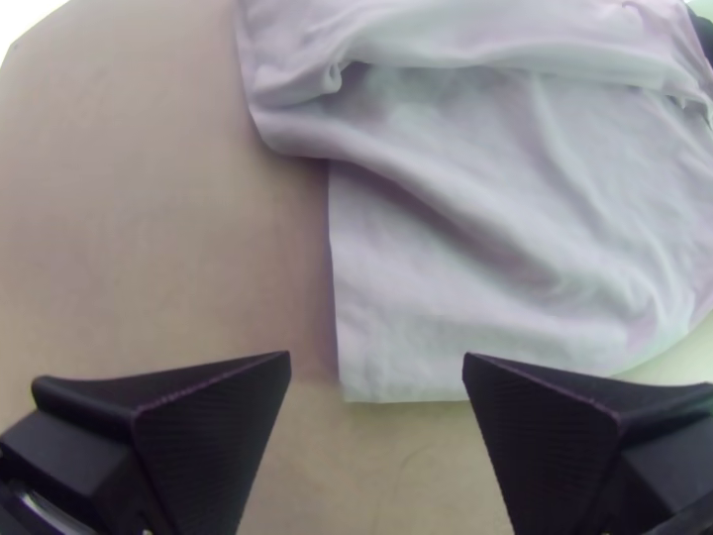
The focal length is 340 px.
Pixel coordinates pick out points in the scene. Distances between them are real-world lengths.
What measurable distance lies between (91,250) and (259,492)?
0.527 ft

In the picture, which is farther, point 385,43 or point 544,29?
point 544,29

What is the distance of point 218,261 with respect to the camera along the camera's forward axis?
0.522ft

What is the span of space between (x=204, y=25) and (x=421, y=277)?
230mm

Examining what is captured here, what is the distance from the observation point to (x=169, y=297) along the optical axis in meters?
0.154

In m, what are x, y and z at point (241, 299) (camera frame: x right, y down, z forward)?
(-0.056, 0.015, 0.157)

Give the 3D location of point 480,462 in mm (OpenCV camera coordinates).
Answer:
(67, 107, 156)

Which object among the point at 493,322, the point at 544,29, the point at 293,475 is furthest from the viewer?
the point at 544,29

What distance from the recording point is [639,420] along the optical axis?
0.037m

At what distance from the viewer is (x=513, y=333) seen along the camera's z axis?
169mm

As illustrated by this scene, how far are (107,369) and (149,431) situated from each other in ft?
0.472

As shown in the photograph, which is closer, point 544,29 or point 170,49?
point 170,49

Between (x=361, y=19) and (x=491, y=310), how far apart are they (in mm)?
178

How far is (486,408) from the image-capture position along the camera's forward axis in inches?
3.43

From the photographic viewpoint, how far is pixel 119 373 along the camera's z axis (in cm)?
14.4

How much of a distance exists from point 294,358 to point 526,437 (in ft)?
0.372

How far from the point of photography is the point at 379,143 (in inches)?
6.85

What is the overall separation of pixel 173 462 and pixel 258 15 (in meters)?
0.257

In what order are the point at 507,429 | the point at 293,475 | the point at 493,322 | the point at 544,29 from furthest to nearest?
the point at 544,29 > the point at 493,322 > the point at 293,475 > the point at 507,429

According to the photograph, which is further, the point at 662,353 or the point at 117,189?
the point at 662,353

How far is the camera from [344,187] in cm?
17.0

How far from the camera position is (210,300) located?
156 millimetres

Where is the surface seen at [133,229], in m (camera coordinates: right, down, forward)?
(-0.122, -0.021, 0.157)
